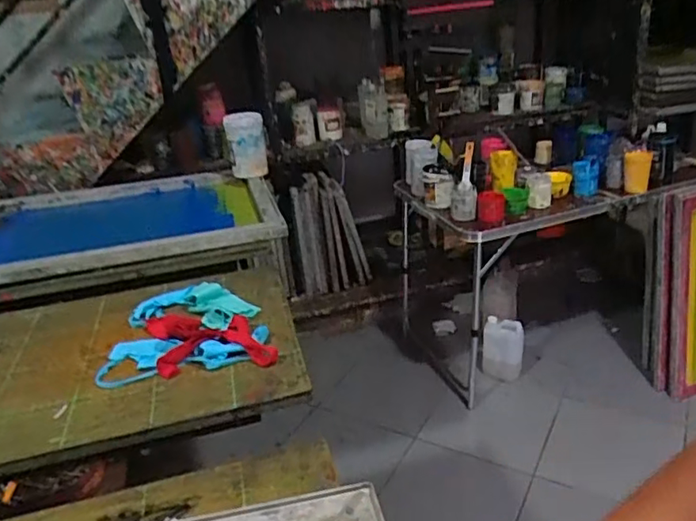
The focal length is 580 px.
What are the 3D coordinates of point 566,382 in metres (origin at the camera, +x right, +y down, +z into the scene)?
(0.781, 0.435, 2.016)

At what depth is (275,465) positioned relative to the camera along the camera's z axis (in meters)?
0.646

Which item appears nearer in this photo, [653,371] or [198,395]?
[198,395]

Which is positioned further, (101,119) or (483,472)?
(101,119)

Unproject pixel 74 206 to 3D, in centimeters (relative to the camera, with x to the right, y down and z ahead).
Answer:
(-66.0, -13.1, 147.6)

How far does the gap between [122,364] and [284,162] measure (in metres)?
1.616

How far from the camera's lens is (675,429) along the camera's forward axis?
6.375ft

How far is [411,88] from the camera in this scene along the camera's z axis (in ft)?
8.111

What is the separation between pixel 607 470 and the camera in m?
2.023

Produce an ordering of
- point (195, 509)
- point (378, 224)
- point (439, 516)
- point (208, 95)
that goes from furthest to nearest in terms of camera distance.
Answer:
point (378, 224), point (208, 95), point (439, 516), point (195, 509)

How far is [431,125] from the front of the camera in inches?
84.74

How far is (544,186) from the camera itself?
1.734 m

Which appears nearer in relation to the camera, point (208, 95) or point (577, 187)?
point (577, 187)

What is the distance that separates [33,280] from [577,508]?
143.3 centimetres

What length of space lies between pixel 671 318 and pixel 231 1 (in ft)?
5.750

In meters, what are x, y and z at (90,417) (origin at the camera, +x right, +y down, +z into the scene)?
(-0.316, 0.195, 0.750)

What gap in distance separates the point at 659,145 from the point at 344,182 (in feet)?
4.246

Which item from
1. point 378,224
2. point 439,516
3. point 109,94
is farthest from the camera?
point 378,224

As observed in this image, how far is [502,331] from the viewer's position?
1.982 meters

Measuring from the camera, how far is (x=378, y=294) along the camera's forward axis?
2427mm

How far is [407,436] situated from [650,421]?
0.855 metres

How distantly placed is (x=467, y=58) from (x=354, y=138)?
56.7 centimetres

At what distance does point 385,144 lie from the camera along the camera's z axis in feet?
7.835
